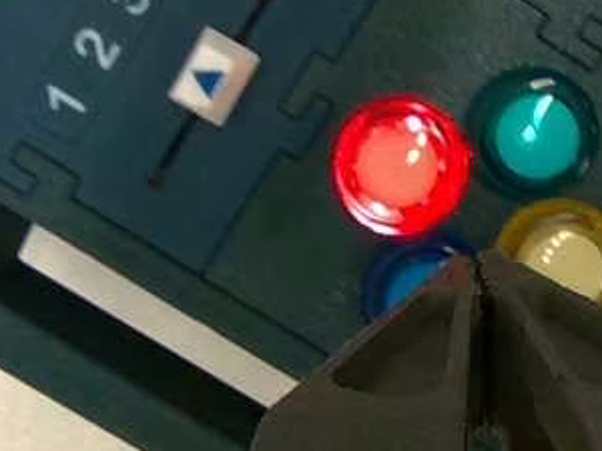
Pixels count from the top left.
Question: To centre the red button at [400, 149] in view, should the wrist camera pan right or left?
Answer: Right

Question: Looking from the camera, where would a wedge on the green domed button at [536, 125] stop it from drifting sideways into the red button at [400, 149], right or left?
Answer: Left

